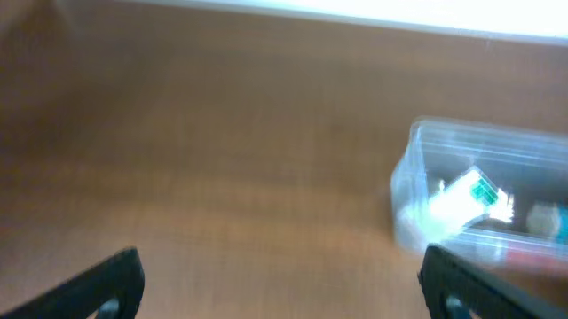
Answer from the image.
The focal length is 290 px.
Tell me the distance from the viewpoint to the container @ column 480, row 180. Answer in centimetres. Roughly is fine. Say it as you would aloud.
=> thirty-five centimetres
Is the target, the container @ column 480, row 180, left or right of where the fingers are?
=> right
